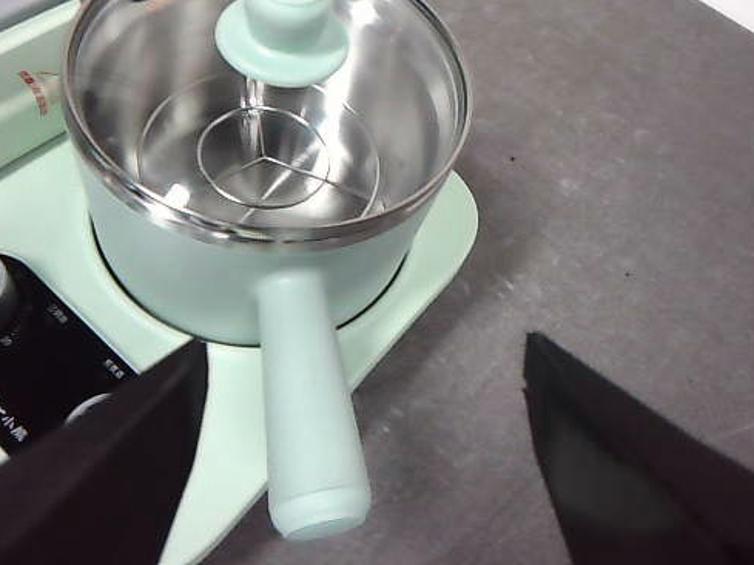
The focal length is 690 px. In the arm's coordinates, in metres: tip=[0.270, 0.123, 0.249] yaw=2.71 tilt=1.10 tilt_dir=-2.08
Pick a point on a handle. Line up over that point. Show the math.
Handle: at (316, 471)
Spot straight below the gripper: (305, 537)
Gap right in the image ≈ 0.001 m
Gap up in the image ≈ 0.016 m
Image right, in the arm's axes = (cos(yaw), sin(yaw)) = (cos(2.71), sin(2.71)) = (-0.908, 0.418)
Image up, in the arm's axes = (-sin(yaw), cos(yaw)) = (-0.418, -0.908)
Move = gap right × image right + gap up × image up = 0.001 × (-0.908, 0.418) + 0.016 × (-0.418, -0.908) = (-0.008, -0.014) m
Target = tip + move = (0.270, 0.123) + (-0.008, -0.014) = (0.262, 0.109) m
Length of the move = √((-0.008)² + (-0.014)²) = 0.016 m
Lined up to begin with (within 0.02 m)? 0.016 < 0.02, so yes
